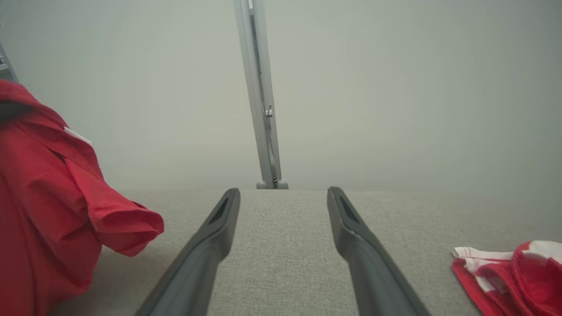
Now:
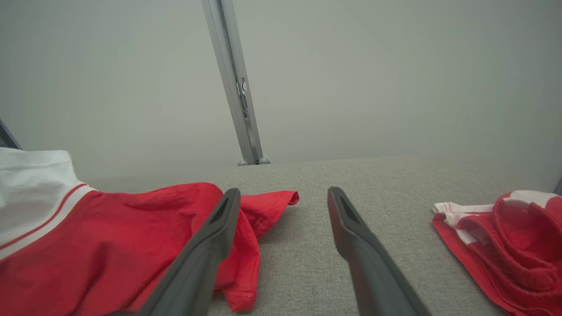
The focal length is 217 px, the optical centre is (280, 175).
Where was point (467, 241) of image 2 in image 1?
[486, 289]
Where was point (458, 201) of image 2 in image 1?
[477, 245]
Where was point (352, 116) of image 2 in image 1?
[371, 147]
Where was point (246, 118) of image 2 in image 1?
[268, 138]
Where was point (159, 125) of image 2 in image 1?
[186, 141]
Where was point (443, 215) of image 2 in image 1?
[463, 260]
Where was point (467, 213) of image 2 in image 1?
[486, 260]
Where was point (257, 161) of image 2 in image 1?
[275, 183]
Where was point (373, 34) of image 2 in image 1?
[397, 73]
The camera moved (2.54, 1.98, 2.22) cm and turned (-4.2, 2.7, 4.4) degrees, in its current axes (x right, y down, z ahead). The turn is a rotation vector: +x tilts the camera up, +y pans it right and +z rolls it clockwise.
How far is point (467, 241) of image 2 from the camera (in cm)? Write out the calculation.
Same point in image 1: (486, 289)
Lens distortion: too large to triangulate
Depth ~ 20.3 cm
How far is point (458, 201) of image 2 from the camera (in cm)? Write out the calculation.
Same point in image 1: (477, 245)
Lens distortion: too large to triangulate
Depth ~ 27.4 cm
